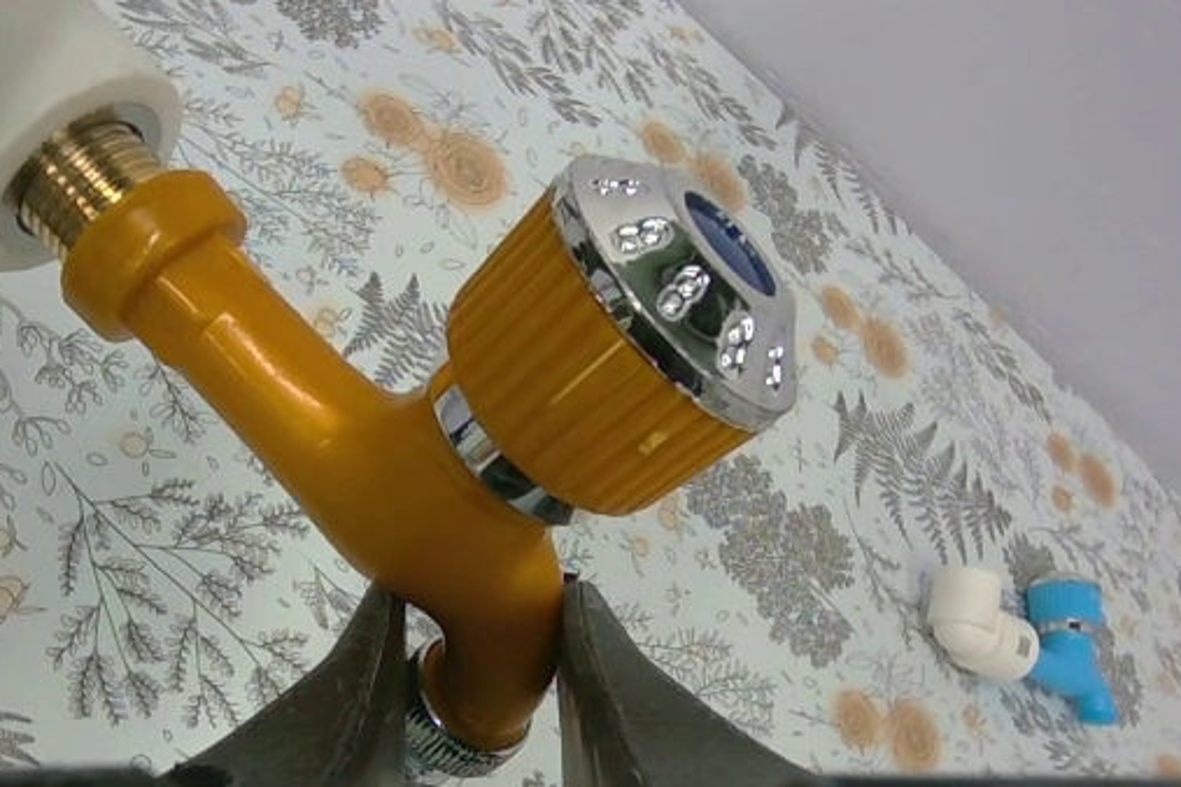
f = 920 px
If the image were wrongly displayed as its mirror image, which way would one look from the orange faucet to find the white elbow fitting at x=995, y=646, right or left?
Left
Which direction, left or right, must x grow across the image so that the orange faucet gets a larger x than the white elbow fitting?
Left
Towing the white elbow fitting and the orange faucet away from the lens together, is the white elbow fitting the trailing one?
No
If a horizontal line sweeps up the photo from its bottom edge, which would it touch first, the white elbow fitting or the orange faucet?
The white elbow fitting
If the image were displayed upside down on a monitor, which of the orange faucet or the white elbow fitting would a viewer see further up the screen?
The white elbow fitting
